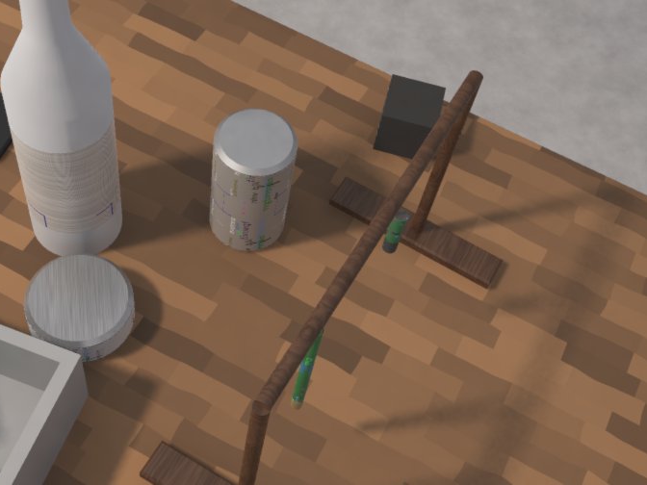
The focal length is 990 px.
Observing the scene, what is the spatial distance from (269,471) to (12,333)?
0.720 ft

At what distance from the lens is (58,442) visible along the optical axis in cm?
73.9

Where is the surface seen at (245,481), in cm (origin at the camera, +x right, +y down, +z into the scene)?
(-5.1, 15.9, 65.9)

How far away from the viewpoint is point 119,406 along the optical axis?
77.7cm

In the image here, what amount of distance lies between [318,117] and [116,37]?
21.4 cm

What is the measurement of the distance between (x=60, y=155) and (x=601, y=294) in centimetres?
48.3

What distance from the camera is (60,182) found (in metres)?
0.74

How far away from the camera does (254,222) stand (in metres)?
0.82

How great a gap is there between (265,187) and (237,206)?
0.04m

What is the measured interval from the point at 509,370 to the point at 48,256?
1.313 ft

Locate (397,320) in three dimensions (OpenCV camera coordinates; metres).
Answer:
(0.063, 0.067, 0.848)

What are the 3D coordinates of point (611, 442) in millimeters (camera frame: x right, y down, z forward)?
(236, 163, 815)

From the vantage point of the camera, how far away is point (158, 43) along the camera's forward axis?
97.3 cm

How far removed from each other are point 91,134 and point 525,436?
416 mm

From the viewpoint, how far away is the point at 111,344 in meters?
0.78

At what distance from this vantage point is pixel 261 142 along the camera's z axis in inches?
30.51

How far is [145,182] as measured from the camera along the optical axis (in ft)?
2.91

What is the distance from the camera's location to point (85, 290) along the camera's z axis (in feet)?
2.58
